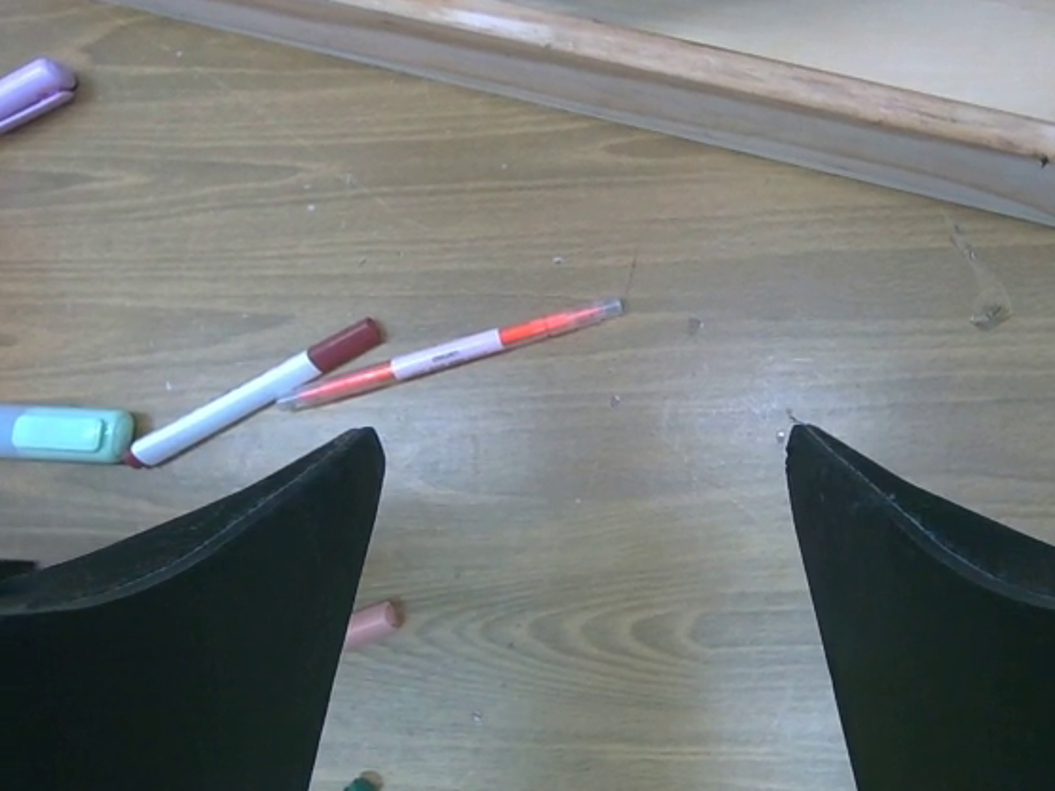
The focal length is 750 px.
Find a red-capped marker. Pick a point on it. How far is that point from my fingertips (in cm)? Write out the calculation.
Where the fingertips would meet: pixel (580, 446), depth ≈ 14.9 cm
Red-capped marker: pixel (359, 338), depth ≈ 32.7 cm
Forward = object depth − fingertip depth = 32.7 − 14.9 = 17.8 cm
Right of the fingertips ≈ -10.4 cm
Down from the fingertips ≈ -2.3 cm
Distance = √(forward² + right² + down²) = √(17.8² + (-10.4)² + (-2.3)²) = 20.7 cm
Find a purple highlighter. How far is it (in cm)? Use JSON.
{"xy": [42, 86], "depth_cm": 35.3}
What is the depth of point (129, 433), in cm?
32.8
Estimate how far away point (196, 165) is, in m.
0.36
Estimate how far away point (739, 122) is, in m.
0.31
